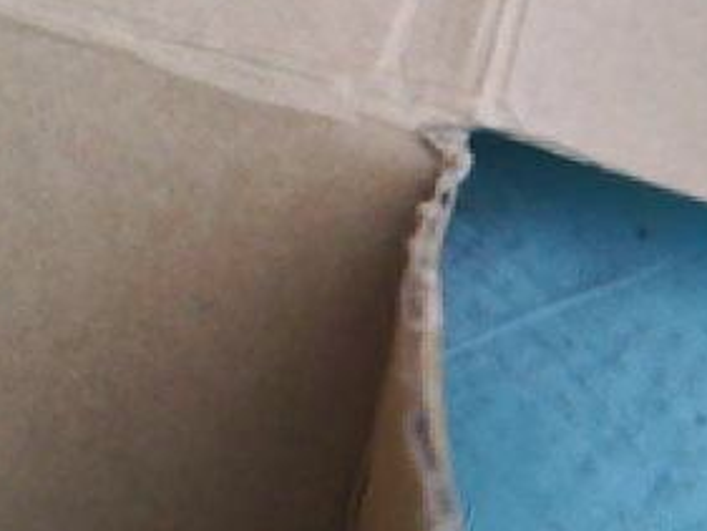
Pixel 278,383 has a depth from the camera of 7 inches.
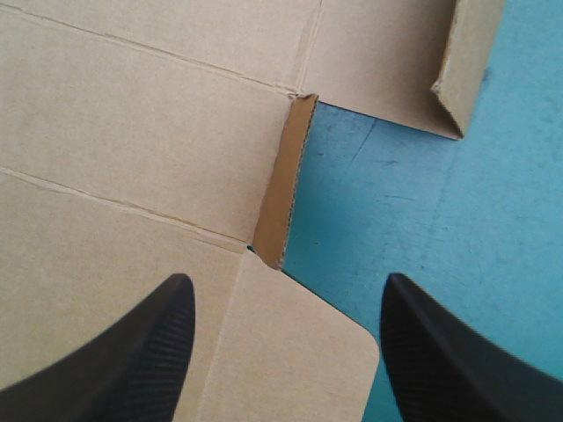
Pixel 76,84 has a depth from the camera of 11 inches.
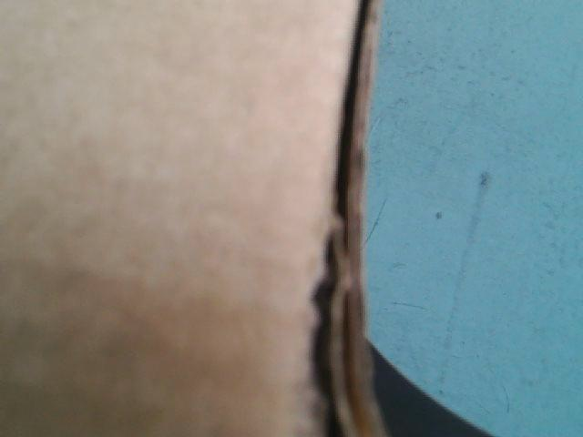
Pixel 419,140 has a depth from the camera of 11 inches.
